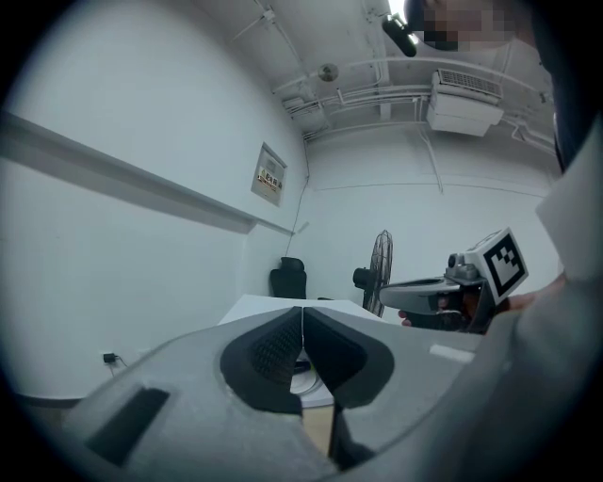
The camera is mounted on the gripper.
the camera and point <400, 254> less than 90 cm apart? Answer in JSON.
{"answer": false}
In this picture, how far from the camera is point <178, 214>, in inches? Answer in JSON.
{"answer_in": 29.6}
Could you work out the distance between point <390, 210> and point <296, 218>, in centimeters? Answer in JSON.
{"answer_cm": 119.2}
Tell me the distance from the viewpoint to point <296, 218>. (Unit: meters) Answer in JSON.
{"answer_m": 1.909}
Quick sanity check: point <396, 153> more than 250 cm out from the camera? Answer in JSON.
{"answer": false}
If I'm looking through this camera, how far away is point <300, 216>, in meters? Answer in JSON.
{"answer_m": 1.926}
